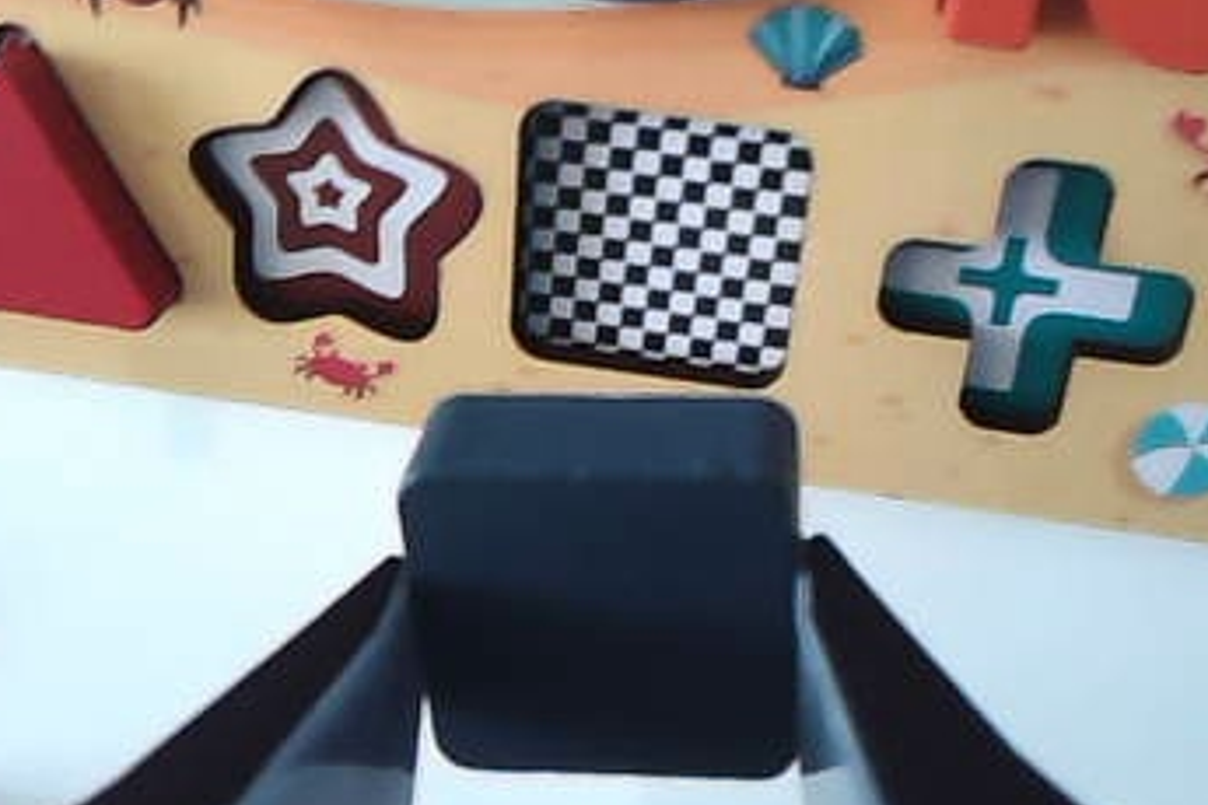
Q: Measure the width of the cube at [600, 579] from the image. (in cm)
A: 2.9
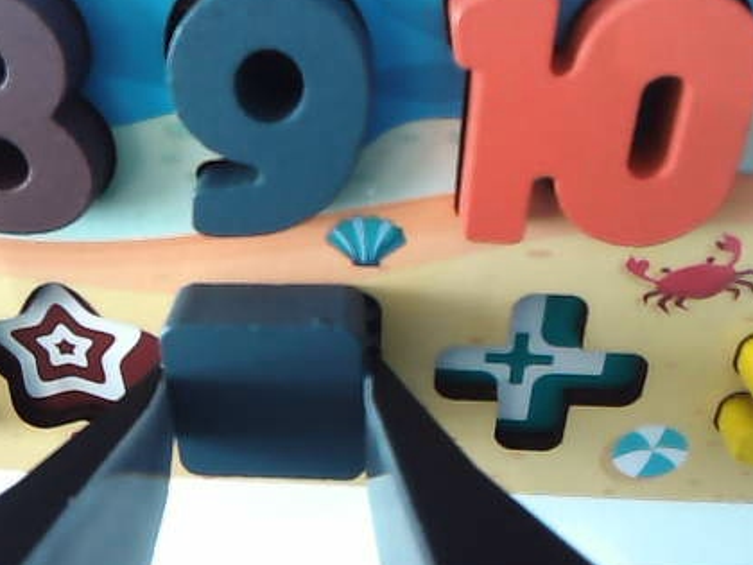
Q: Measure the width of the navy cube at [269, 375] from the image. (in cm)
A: 3.0
